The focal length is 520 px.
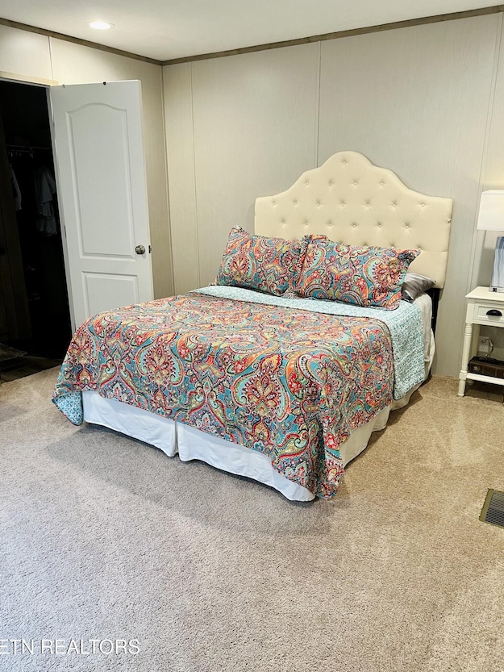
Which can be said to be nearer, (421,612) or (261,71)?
(421,612)

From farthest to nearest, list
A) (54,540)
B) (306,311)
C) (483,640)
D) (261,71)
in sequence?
1. (261,71)
2. (306,311)
3. (54,540)
4. (483,640)

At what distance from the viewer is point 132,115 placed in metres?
3.73

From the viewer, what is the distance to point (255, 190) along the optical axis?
14.7 ft

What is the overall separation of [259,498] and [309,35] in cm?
332

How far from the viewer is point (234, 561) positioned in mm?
2069

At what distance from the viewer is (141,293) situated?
4058 mm

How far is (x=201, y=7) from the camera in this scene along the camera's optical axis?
10.6 ft

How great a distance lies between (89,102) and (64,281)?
212 cm

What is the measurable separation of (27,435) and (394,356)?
2.22 metres

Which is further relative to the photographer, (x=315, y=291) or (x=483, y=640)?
(x=315, y=291)

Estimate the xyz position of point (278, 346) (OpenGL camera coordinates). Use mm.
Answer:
(127, -50, -2504)

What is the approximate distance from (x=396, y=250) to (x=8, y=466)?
2.67 m

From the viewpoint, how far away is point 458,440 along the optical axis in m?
3.00

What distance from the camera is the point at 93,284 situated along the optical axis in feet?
13.9

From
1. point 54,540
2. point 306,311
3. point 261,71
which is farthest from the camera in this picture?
point 261,71

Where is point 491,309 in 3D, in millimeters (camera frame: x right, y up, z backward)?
(1526, 169, -3338)

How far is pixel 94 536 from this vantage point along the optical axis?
2218mm

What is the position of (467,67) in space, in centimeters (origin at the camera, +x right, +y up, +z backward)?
(141, 176, -342)

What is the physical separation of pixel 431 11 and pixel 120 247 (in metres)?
2.65

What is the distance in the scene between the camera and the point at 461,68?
11.3 feet

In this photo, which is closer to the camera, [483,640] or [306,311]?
[483,640]

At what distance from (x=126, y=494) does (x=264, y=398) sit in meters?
0.84
